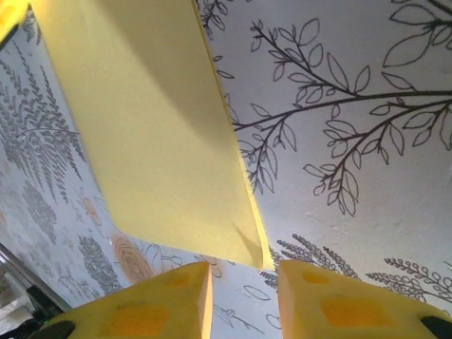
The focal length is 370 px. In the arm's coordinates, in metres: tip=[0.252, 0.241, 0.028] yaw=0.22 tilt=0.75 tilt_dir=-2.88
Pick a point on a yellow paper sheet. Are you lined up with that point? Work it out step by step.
Yellow paper sheet: at (117, 16)
Where the gripper would land if lowered vertically: (286, 243)
Gap right in the picture ≈ -0.064 m
Gap up in the picture ≈ 0.055 m
Picture right, in the arm's axes = (cos(yaw), sin(yaw)) = (cos(0.22), sin(0.22)) = (0.976, 0.218)
Picture up, in the arm's axes = (-sin(yaw), cos(yaw)) = (-0.218, 0.976)
Move = gap right × picture right + gap up × picture up = -0.064 × (0.976, 0.218) + 0.055 × (-0.218, 0.976) = (-0.074, 0.040) m
Target = tip + move = (0.252, 0.241) + (-0.074, 0.040) = (0.178, 0.281) m
Distance to move = √((-0.074)² + 0.040²) = 0.084 m
Lined up (within 0.02 m)? 0.084 ≥ 0.02, so no
